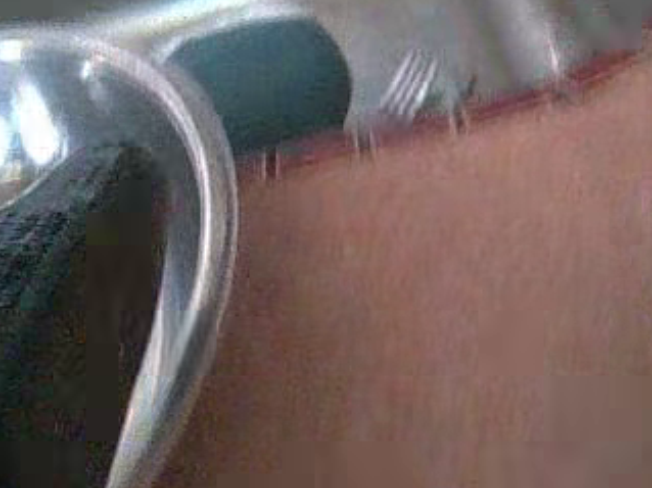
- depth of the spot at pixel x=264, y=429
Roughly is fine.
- roughly 13 cm
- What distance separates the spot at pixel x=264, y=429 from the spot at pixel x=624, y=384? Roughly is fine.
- roughly 5 cm
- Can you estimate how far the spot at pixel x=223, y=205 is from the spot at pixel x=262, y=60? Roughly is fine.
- roughly 23 cm
